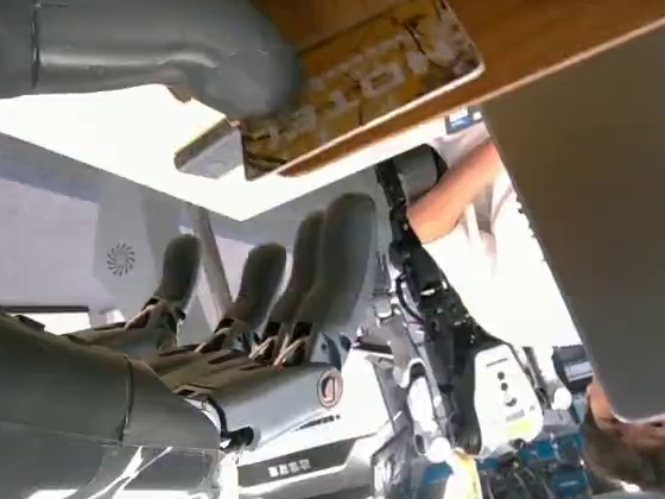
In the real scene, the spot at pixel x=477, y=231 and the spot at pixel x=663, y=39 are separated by 832 mm, point to point.
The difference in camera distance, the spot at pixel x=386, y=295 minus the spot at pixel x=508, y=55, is 1937 mm.
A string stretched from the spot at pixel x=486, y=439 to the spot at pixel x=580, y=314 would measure 1853 mm.
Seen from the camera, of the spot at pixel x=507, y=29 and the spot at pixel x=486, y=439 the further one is the spot at pixel x=486, y=439.
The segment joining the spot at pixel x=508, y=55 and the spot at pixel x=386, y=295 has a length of 1958 mm.
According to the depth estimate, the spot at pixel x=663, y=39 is 236 mm from the camera.
